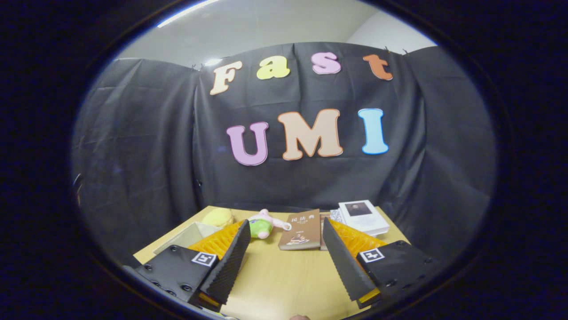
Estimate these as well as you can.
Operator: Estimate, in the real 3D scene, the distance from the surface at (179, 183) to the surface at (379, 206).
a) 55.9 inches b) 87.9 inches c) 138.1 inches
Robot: a) 55.9 inches
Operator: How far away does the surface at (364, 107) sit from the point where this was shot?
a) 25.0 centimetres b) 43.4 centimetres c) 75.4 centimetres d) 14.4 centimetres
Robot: c) 75.4 centimetres
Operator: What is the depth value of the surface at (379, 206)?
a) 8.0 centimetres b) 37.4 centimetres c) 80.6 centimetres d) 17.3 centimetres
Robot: c) 80.6 centimetres
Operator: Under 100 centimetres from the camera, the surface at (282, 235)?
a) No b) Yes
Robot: b) Yes
